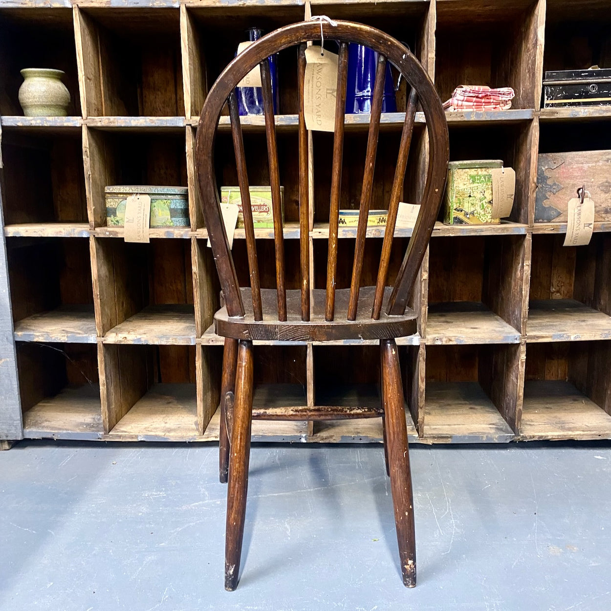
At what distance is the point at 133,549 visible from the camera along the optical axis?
1.26m

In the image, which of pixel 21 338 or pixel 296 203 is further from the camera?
pixel 296 203

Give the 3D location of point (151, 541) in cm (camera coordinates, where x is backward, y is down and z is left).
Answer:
(-129, 59, 38)

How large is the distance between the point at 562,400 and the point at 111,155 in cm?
191

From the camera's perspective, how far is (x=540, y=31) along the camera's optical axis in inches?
61.4

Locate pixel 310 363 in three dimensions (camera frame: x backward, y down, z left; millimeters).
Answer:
(-1715, 192, -17)

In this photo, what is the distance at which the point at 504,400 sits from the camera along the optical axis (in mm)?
1834

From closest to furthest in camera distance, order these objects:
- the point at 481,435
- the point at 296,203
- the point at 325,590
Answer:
the point at 325,590 → the point at 481,435 → the point at 296,203

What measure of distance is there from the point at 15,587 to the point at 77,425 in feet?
2.36

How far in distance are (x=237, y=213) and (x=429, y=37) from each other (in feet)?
2.58

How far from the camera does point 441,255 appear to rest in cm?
217

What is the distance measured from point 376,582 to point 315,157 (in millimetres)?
1525

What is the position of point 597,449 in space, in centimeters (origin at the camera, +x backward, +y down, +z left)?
(-175, 49, -99)

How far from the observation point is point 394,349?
1149 mm

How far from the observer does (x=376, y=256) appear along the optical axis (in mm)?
2160

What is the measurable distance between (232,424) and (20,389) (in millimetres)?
1063

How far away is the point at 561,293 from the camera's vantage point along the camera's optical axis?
218 centimetres

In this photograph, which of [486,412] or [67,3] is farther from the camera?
[486,412]

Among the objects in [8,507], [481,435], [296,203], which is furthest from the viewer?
[296,203]

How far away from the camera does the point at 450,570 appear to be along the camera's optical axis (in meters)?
1.19

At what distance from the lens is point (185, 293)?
2238 millimetres

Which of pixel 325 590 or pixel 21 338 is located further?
pixel 21 338

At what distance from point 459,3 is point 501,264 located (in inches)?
34.1
